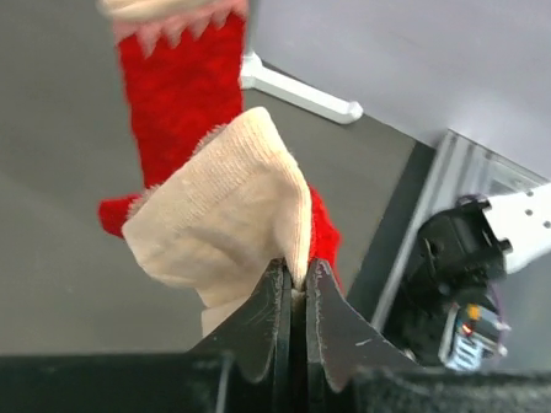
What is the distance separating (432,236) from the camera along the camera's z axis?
0.474 m

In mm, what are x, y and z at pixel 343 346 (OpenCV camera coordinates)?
(12, 24, 81)

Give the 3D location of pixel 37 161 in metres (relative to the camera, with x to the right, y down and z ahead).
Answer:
(-0.272, -0.051, 0.560)

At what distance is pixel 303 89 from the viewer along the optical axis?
28.31 inches

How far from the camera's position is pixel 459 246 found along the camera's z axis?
1.477 ft

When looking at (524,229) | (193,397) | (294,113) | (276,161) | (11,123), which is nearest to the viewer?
(193,397)

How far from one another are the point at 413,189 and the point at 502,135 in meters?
0.185

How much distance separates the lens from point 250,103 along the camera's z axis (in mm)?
699

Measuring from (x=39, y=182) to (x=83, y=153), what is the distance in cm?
6.2

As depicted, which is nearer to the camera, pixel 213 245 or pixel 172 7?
pixel 213 245

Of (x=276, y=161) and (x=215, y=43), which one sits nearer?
(x=276, y=161)

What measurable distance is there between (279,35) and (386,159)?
10.65 inches

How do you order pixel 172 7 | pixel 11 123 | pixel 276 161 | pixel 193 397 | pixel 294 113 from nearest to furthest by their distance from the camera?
pixel 193 397 → pixel 276 161 → pixel 172 7 → pixel 11 123 → pixel 294 113

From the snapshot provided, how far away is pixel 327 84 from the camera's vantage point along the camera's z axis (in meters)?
0.803

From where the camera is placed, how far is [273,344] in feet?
0.273

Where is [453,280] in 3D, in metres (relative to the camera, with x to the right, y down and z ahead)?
(0.174, 0.073, 0.462)

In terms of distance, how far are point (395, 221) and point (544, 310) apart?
0.224 metres

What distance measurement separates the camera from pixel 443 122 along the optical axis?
30.00 inches

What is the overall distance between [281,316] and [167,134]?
0.225 meters

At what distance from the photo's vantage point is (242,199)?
134 mm

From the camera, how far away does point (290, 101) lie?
71.9 centimetres

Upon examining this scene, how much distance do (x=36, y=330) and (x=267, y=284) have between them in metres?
0.414

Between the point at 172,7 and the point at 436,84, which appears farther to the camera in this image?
the point at 436,84
